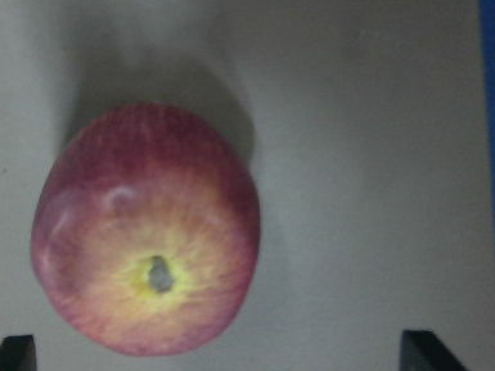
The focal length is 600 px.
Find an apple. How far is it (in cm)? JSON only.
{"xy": [145, 235], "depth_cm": 16.9}
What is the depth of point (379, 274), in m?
0.235
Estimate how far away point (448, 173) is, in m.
0.218
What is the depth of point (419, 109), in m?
0.209
